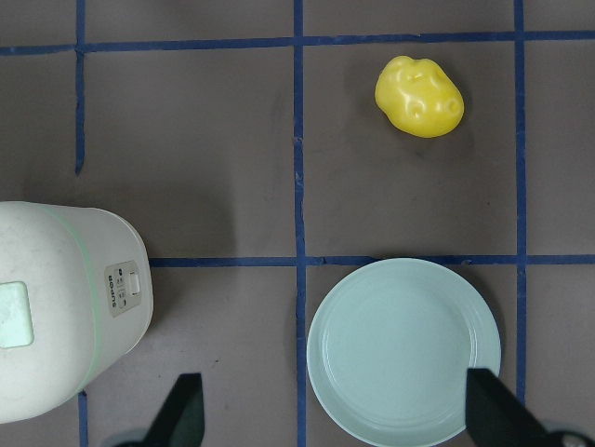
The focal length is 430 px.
Operator: Advance the TCP 10 cm along its approach direction: would it remain short of the yellow pepper?
Robot: yes
Operator: how much to nudge the hand left or right for the yellow pepper
Robot: 10.3 cm to the right
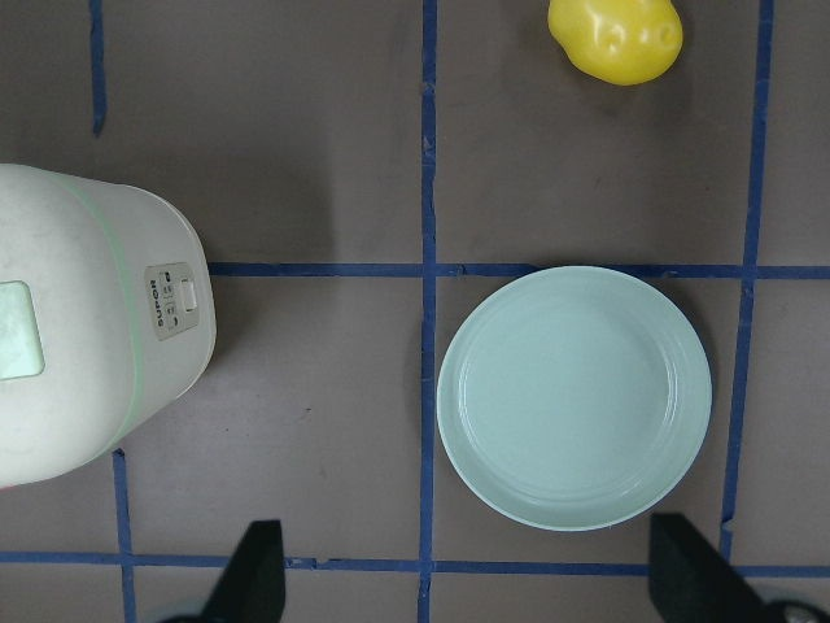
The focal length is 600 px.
Operator: Advance the TCP 11 cm along its approach direction: would it remain short of the yellow pepper?
Robot: yes
Operator: how much to nudge the hand left or right for the yellow pepper
Robot: 12.2 cm to the right
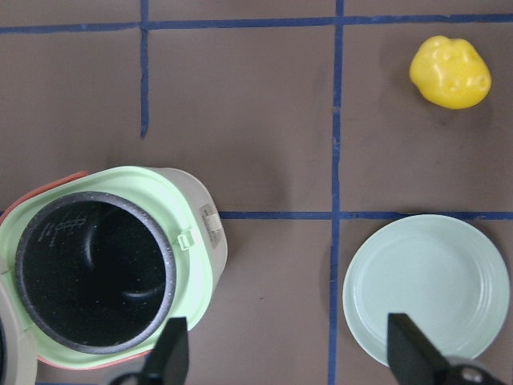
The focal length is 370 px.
Operator: Advance the TCP 10 cm along its approach direction: would it remain short of the yellow pepper?
Robot: yes
Operator: how much to nudge the hand left or right for the yellow pepper
Robot: 20.2 cm to the right
